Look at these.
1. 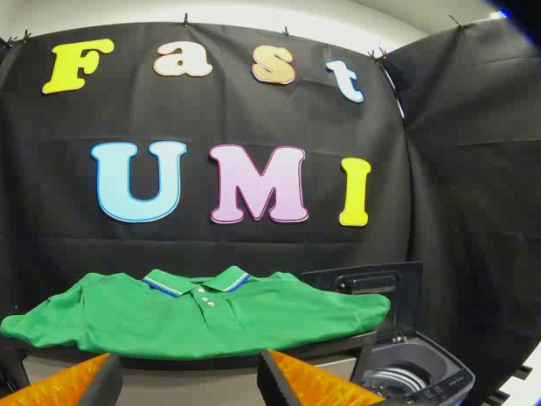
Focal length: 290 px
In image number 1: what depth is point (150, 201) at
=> Around 874 millimetres.
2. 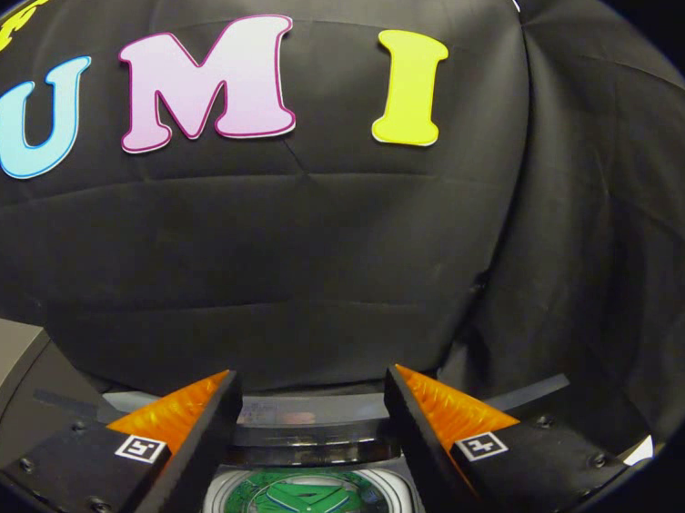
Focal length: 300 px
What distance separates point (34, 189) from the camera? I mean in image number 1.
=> Maybe 716 millimetres.
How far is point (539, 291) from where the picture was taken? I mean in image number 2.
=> Its depth is about 621 millimetres.
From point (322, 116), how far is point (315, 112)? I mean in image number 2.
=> 15 millimetres
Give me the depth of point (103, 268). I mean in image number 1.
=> 797 millimetres or so.
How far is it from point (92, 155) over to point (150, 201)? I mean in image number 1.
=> Somewhere around 276 millimetres.
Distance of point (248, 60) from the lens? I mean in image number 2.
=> I'd say 417 millimetres.
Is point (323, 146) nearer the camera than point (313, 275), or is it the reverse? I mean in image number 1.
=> The closer one is point (313, 275).
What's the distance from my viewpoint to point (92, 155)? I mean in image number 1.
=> About 807 millimetres.
